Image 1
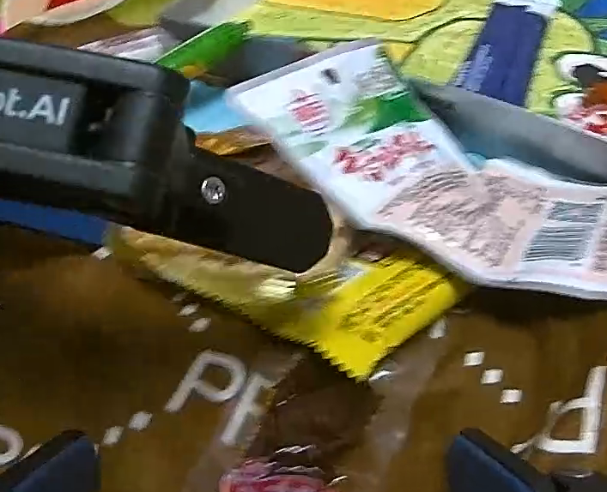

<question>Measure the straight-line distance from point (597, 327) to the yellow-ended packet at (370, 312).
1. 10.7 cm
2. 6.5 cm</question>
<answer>2</answer>
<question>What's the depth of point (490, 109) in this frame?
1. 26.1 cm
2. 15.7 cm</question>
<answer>1</answer>
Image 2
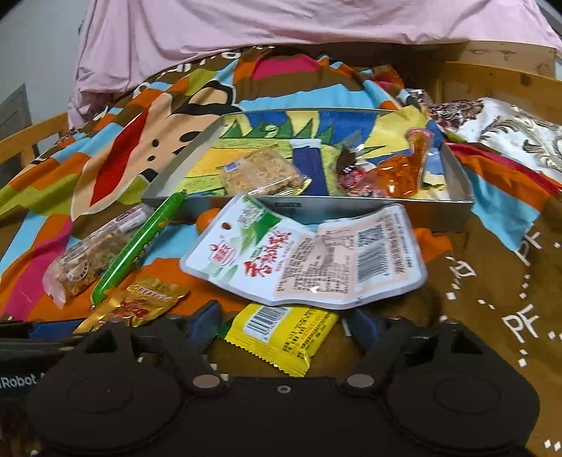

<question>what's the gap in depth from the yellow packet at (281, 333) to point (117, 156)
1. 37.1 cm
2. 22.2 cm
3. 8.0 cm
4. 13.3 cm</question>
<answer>2</answer>
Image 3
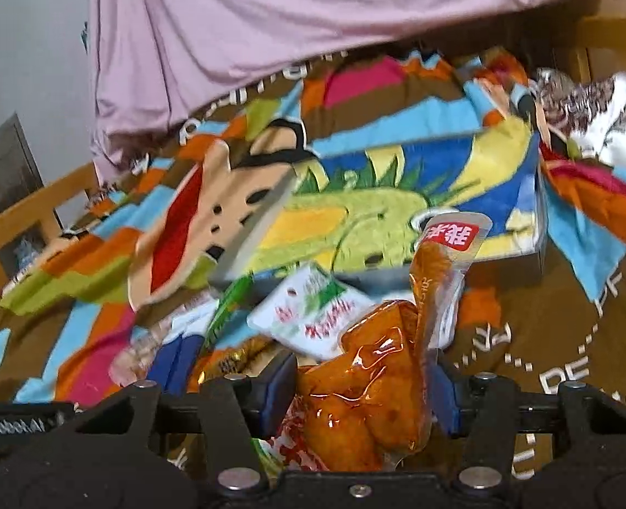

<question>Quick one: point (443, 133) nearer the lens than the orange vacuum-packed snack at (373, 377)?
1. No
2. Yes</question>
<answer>1</answer>
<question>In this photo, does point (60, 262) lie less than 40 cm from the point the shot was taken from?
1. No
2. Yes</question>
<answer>1</answer>
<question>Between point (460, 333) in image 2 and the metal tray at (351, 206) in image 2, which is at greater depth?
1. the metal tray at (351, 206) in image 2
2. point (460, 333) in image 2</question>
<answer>1</answer>
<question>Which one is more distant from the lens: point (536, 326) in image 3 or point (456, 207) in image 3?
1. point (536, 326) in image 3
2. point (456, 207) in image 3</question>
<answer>2</answer>
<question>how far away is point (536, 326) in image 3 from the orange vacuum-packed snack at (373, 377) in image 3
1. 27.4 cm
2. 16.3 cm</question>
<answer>2</answer>
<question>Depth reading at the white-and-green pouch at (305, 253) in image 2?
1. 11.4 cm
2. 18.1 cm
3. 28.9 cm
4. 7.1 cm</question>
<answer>2</answer>
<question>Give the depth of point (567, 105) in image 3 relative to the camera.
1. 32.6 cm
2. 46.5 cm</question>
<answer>2</answer>
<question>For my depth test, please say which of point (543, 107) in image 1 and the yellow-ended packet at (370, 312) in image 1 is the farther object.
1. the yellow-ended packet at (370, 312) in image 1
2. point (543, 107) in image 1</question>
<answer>2</answer>
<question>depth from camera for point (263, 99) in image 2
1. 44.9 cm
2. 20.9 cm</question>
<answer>1</answer>
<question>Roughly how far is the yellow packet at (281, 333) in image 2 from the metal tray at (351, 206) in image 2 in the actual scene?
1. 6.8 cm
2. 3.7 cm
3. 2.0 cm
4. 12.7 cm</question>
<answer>4</answer>
